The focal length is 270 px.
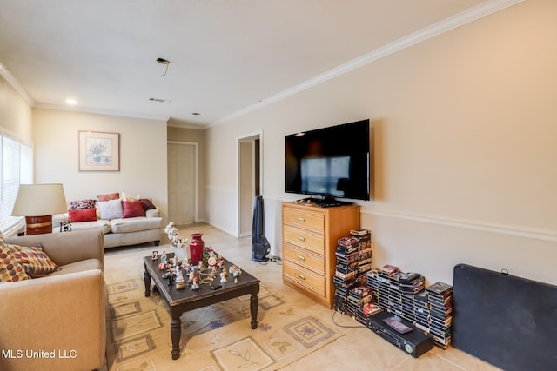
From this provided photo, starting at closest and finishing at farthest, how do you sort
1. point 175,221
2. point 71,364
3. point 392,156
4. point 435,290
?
point 71,364, point 435,290, point 392,156, point 175,221

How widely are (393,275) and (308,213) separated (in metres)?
0.98

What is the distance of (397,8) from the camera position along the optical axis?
194 cm

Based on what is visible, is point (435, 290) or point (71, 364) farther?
point (435, 290)

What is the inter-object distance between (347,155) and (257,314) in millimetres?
1725

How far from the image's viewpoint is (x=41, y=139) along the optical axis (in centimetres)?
459

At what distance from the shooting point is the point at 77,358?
1.58 meters

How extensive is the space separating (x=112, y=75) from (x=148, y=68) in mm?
585

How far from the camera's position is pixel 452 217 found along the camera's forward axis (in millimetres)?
2137

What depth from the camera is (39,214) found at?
8.04 feet

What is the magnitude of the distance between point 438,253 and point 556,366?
876 mm

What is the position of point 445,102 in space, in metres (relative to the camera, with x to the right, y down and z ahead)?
(1.35, -0.68, 2.17)

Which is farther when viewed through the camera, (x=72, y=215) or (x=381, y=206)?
(x=72, y=215)

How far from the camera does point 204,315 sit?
2.46m

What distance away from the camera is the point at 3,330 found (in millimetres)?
1395

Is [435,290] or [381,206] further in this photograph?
[381,206]

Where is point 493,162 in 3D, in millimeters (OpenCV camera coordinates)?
(1560, -164, 1935)

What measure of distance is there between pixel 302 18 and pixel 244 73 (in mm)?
1243

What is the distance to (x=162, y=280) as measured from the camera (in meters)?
2.24

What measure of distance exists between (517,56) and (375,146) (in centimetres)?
119

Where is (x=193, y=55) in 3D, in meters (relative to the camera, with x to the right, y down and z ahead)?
(-0.85, -1.31, 2.68)

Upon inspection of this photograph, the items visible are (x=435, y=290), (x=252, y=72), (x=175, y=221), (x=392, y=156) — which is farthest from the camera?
(x=175, y=221)

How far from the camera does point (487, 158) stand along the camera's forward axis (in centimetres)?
196
